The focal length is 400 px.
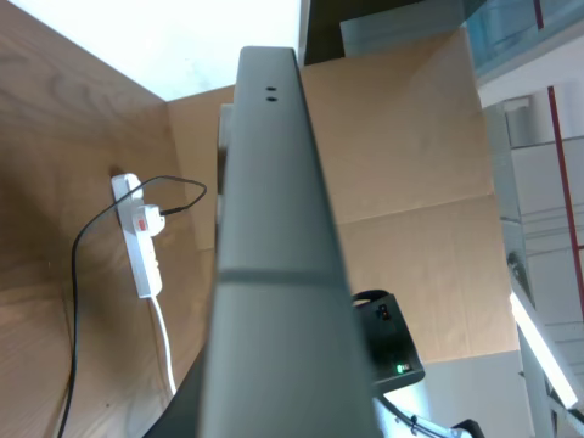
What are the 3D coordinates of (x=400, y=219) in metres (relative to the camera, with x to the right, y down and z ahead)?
(0.280, 0.002, 1.056)

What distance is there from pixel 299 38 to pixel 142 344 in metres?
0.641

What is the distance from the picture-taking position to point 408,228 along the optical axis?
1.058m

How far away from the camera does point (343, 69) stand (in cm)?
101.5

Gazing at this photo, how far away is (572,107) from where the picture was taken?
315.2 centimetres

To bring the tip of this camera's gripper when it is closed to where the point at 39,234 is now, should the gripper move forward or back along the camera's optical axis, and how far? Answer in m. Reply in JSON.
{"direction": "forward", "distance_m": 0.316}

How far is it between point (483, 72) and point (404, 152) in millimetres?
1401

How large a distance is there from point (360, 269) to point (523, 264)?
295.7 centimetres

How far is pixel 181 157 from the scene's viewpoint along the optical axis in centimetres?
105.4

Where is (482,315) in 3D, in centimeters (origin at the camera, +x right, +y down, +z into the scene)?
(49.9, 25.5, 108.5)

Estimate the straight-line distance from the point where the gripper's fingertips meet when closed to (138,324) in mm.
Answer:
588

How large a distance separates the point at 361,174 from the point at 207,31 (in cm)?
54.5

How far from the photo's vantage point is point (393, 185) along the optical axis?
1.045 meters

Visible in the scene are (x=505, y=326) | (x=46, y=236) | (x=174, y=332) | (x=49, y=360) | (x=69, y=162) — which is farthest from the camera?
(x=505, y=326)

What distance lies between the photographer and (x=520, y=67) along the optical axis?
6.075 ft

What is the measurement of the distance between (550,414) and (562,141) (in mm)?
2339

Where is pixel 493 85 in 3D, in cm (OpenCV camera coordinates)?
(110.9, -73.9, 228.6)

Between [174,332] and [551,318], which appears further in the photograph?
[551,318]

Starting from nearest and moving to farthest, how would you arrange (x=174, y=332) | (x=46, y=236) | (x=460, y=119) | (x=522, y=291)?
1. (x=46, y=236)
2. (x=174, y=332)
3. (x=460, y=119)
4. (x=522, y=291)

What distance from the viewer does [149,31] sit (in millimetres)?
601

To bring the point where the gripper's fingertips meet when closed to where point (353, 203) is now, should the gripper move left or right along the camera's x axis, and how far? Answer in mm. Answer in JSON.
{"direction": "right", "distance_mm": 168}

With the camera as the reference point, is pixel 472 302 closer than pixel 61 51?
No

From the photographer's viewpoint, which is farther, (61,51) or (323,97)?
(323,97)

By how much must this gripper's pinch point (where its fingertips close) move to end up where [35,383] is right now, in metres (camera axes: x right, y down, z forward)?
(-0.241, 0.128, 0.268)

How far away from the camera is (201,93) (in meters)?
1.036

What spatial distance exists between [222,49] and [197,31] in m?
0.101

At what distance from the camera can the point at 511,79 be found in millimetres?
2222
